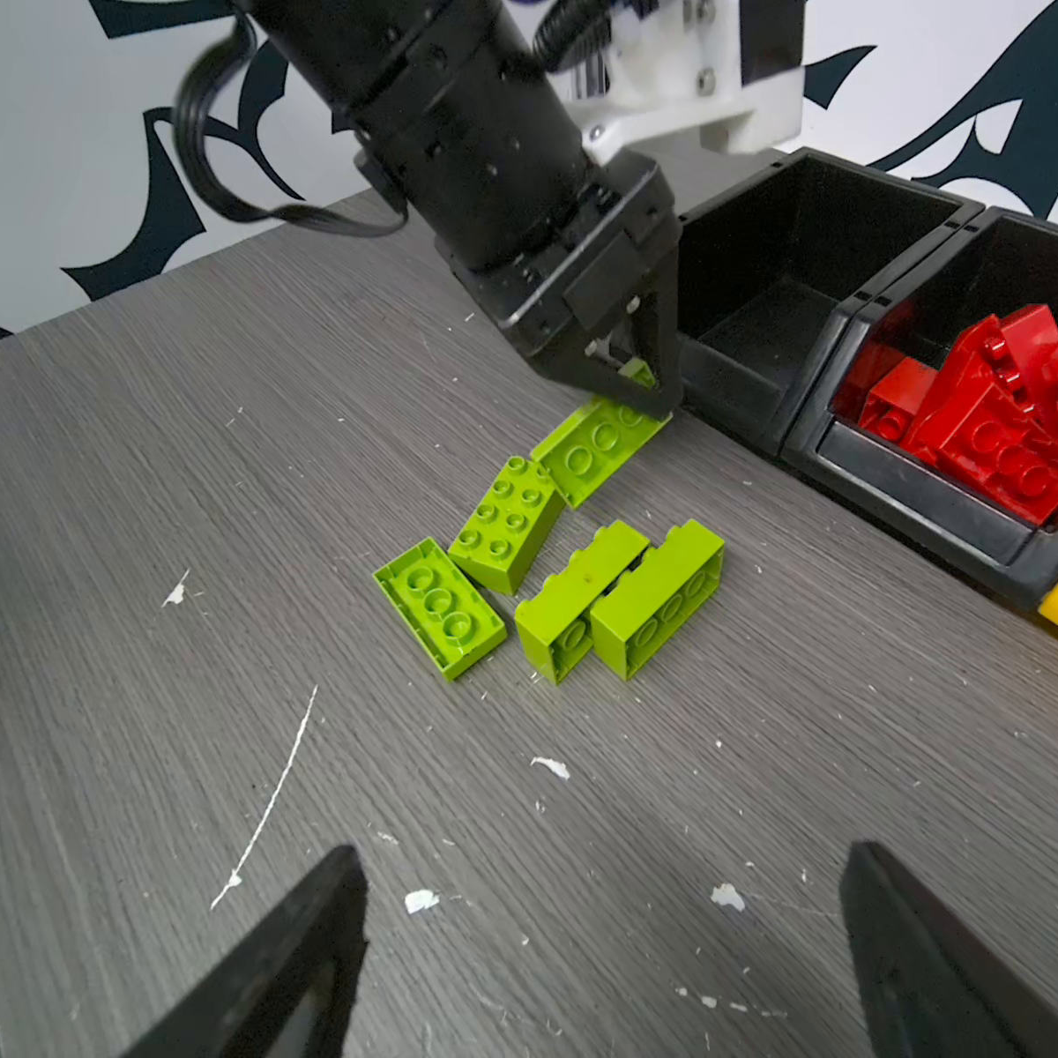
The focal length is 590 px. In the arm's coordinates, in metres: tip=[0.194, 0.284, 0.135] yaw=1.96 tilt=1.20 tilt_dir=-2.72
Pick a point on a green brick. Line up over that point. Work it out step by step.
Green brick: pixel (437, 600)
Going straight down, the gripper lands at: (634, 984)
Error right in the image ≈ -0.085 m
Error up in the image ≈ 0.133 m
Image right, in the arm's axes = (cos(yaw), sin(yaw)) = (cos(1.96), sin(1.96)) = (-0.379, 0.925)
Image up, in the arm's axes = (-sin(yaw), cos(yaw)) = (-0.925, -0.379)
Move = error right * image right + error up * image up = -0.085 * (-0.379, 0.925) + 0.133 * (-0.925, -0.379) = (-0.091, -0.129) m
New position = tip + move = (0.194, 0.284) + (-0.091, -0.129) = (0.103, 0.155) m
Length of the move = sqrt((-0.091)^2 + (-0.129)^2) = 0.158 m
Lined up already (within 0.02 m)? 0.158 >= 0.02, so no
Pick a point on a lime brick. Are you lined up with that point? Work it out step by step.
Lime brick: pixel (666, 585)
Going straight down, the gripper lands at: (634, 984)
Error right in the image ≈ 0.018 m
Error up in the image ≈ 0.121 m
Image right, in the arm's axes = (cos(yaw), sin(yaw)) = (cos(1.96), sin(1.96)) = (-0.379, 0.925)
Image up, in the arm's axes = (-sin(yaw), cos(yaw)) = (-0.925, -0.379)
Move = error right * image right + error up * image up = 0.018 * (-0.379, 0.925) + 0.121 * (-0.925, -0.379) = (-0.119, -0.029) m
New position = tip + move = (0.194, 0.284) + (-0.119, -0.029) = (0.075, 0.255) m
Length of the move = sqrt((-0.119)^2 + (-0.029)^2) = 0.122 m
Lined up (within 0.02 m)? 0.122 >= 0.02, so no
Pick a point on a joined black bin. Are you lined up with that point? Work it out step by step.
Joined black bin: pixel (1013, 262)
Going straight down, the gripper lands at: (634, 984)
Error right in the image ≈ 0.221 m
Error up in the image ≈ 0.293 m
Image right, in the arm's axes = (cos(yaw), sin(yaw)) = (cos(1.96), sin(1.96)) = (-0.379, 0.925)
Image up, in the arm's axes = (-sin(yaw), cos(yaw)) = (-0.925, -0.379)
Move = error right * image right + error up * image up = 0.221 * (-0.379, 0.925) + 0.293 * (-0.925, -0.379) = (-0.355, 0.093) m
New position = tip + move = (0.194, 0.284) + (-0.355, 0.093) = (-0.161, 0.377) m
Length of the move = sqrt((-0.355)^2 + 0.093^2) = 0.367 m
Lined up (within 0.02 m)? 0.367 >= 0.02, so no
